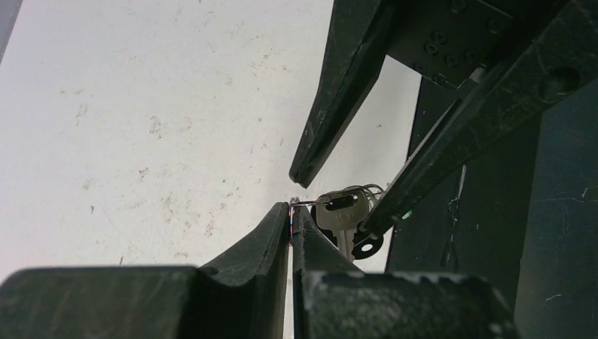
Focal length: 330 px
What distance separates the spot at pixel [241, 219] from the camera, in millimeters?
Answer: The spot at pixel [241, 219] has a depth from the camera of 418 millimeters.
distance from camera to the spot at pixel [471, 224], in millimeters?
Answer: Seen from the camera, the spot at pixel [471, 224] lies at a depth of 352 millimeters.
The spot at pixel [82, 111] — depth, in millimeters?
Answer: Along the camera's viewing axis, the spot at pixel [82, 111] is 512 millimeters out.
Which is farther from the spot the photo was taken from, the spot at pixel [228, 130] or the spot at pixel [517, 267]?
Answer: Measured from the camera, the farther of the spot at pixel [228, 130] and the spot at pixel [517, 267] is the spot at pixel [228, 130].
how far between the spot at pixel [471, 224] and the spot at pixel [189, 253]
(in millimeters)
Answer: The distance separating the spot at pixel [471, 224] and the spot at pixel [189, 253] is roughly 345 millimeters.
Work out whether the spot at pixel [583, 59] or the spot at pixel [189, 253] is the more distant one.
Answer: Of the spot at pixel [583, 59] and the spot at pixel [189, 253], the one farther from the camera is the spot at pixel [189, 253].
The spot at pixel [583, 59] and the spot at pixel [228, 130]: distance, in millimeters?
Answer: The 3D distance between the spot at pixel [583, 59] and the spot at pixel [228, 130] comes to 401 millimeters.
